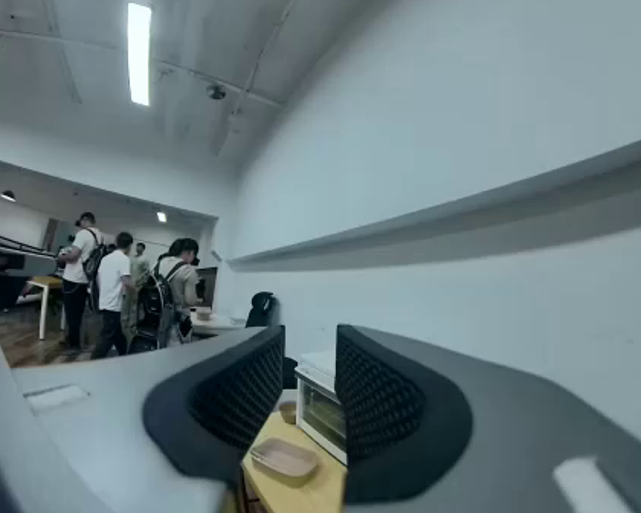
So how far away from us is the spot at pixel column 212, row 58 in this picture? Approx. 160.0 centimeters
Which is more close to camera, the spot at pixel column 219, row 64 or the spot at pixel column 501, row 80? The spot at pixel column 501, row 80
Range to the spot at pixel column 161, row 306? Approx. 151.6 centimeters
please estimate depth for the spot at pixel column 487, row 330 Approx. 69.1 centimeters
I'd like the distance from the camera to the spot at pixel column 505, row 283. Approx. 66.0 centimeters
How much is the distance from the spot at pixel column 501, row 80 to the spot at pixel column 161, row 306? Approx. 225.7 centimeters
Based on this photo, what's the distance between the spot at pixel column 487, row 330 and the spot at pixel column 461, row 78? Approx. 90.5 centimeters
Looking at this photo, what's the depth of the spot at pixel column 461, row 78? Approx. 62.3 centimeters
